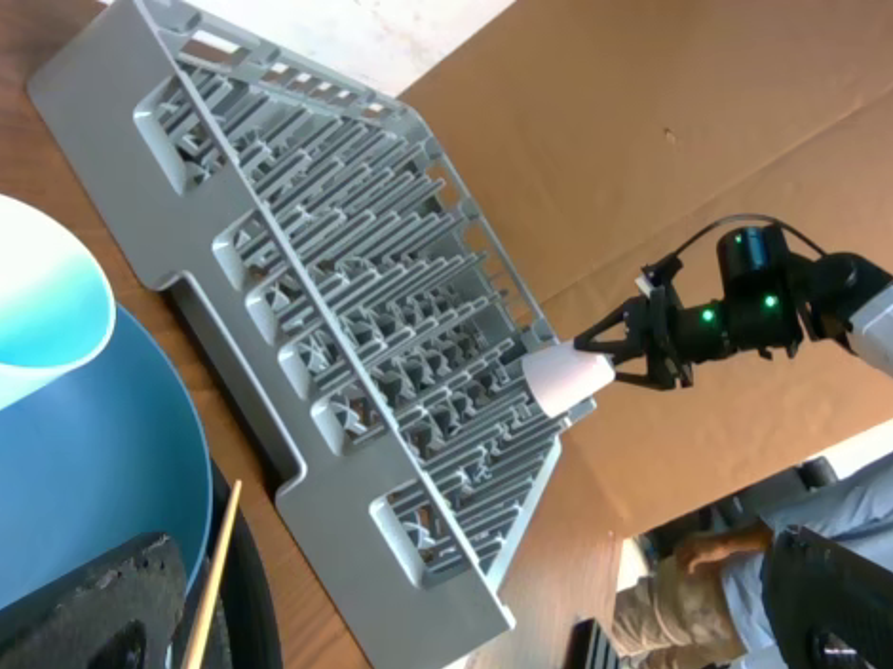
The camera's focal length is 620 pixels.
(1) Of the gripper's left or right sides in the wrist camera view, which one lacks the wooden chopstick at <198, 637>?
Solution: right
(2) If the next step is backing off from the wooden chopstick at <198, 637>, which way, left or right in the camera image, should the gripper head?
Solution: right
